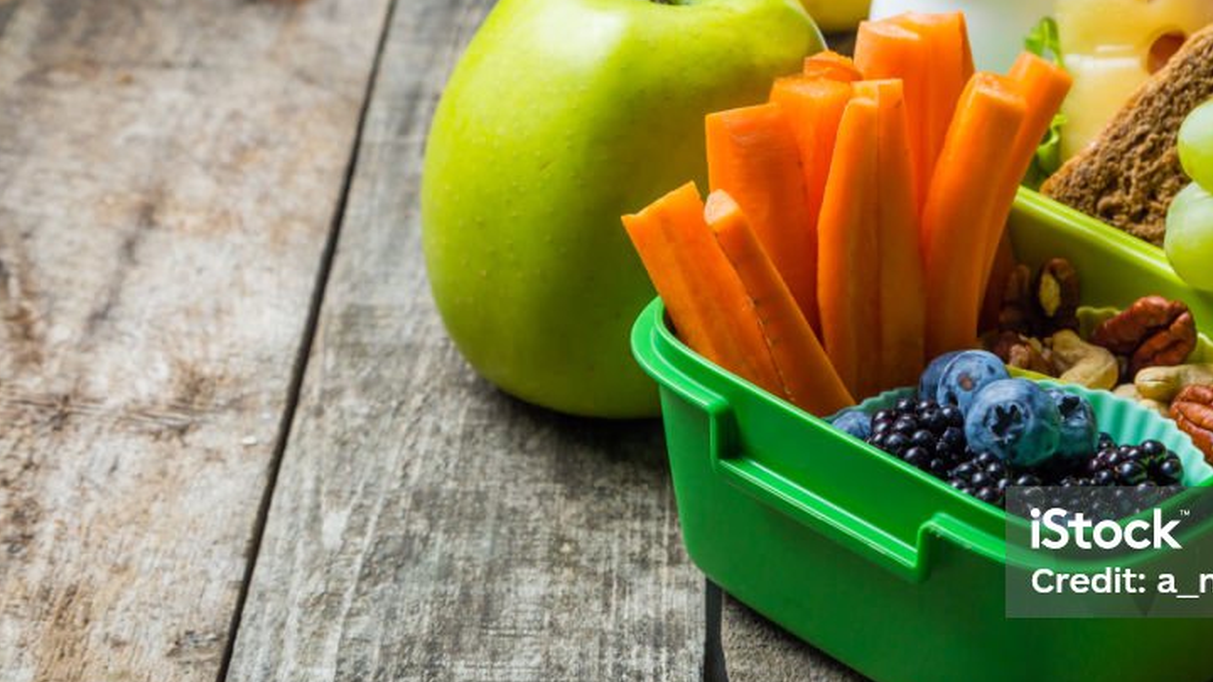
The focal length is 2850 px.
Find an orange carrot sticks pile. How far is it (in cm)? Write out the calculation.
Position in the image: (852, 213)
Edges: (700, 351), (1026, 54)
Span in pixels = sqrt((1026 - 700)^2 + (351 - 54)^2) = 441 px
Physical span ≈ 7.5 cm
Depth = focal length * physical span / span in pixels = 2850 * 7.5 / 441 = 48.5 cm
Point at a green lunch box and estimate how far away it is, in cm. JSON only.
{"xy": [952, 546], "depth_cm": 43.9}
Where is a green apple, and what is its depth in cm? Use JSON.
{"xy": [589, 151], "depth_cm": 50.6}
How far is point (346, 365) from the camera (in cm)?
55.8
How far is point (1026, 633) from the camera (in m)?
0.441
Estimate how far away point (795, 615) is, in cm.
48.4
